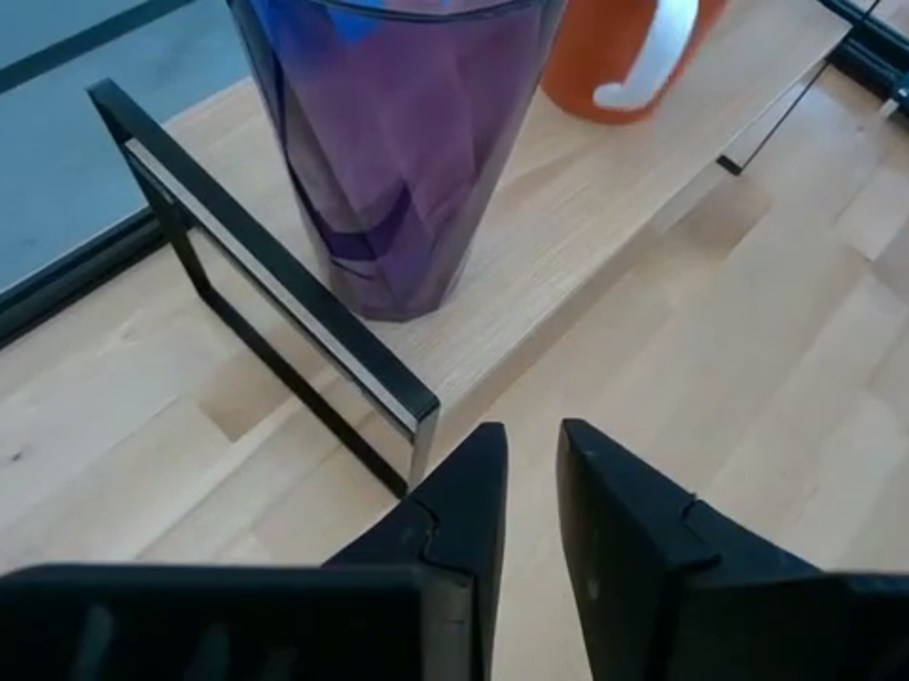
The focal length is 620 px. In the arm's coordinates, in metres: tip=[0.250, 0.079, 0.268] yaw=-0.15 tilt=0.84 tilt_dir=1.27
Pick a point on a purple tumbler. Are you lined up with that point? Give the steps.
Purple tumbler: at (398, 78)
Where the gripper would land if lowered vertically: (418, 602)
Offset right in the image ≈ -0.029 m
Offset up in the image ≈ 0.088 m
Image right, in the arm's axes = (cos(yaw), sin(yaw)) = (cos(-0.15), sin(-0.15)) = (0.989, -0.149)
Image up, in the arm's axes = (-sin(yaw), cos(yaw)) = (0.149, 0.989)
Move = offset right · image right + offset up · image up = -0.029 · (0.989, -0.149) + 0.088 · (0.149, 0.989) = (-0.016, 0.091) m
New position = tip + move = (0.250, 0.079) + (-0.016, 0.091) = (0.234, 0.170) m
Length of the move = √((-0.016)² + 0.091²) = 0.092 m
Lined up (within 0.02 m)? 0.092 ≥ 0.02, so no
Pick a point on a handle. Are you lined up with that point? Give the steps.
Handle: at (625, 95)
Where the gripper would land if lowered vertically: (418, 602)
Offset right in the image ≈ 0.079 m
Offset up in the image ≈ 0.217 m
Image right, in the arm's axes = (cos(yaw), sin(yaw)) = (cos(-0.15), sin(-0.15)) = (0.989, -0.149)
Image up, in the arm's axes = (-sin(yaw), cos(yaw)) = (0.149, 0.989)
Move = offset right · image right + offset up · image up = 0.079 · (0.989, -0.149) + 0.217 · (0.149, 0.989) = (0.110, 0.203) m
New position = tip + move = (0.250, 0.079) + (0.110, 0.203) = (0.360, 0.282) m
Length of the move = √(0.110² + 0.203²) = 0.231 m
Lined up (within 0.02 m)? 0.231 ≥ 0.02, so no
